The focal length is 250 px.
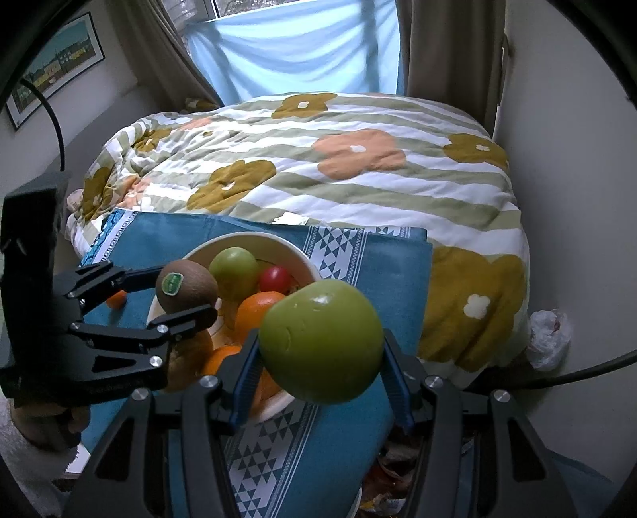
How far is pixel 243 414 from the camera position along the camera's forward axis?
0.227 feet

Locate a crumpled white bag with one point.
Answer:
(548, 339)

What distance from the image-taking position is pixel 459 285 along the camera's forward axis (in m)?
0.40

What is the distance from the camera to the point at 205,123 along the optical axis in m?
0.94

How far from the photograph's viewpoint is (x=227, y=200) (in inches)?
24.67

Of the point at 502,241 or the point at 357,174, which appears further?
the point at 357,174

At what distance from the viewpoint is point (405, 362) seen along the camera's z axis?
0.09 m

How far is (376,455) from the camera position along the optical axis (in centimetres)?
15.2

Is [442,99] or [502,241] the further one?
[442,99]

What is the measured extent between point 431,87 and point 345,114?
0.54 m

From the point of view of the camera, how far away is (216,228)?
12.51 inches

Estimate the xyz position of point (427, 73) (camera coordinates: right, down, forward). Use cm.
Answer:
(51.3, -93.4, 78.6)

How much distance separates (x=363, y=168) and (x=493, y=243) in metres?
0.39

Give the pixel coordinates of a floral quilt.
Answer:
(319, 167)

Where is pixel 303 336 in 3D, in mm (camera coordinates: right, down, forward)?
(-5, 23, 86)

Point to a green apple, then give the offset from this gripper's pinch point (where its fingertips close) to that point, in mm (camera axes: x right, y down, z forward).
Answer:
(323,343), offset (0, -11, -44)

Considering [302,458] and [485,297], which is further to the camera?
[485,297]

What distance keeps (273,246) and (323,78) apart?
53.20 inches

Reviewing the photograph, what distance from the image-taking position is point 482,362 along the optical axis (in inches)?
14.78
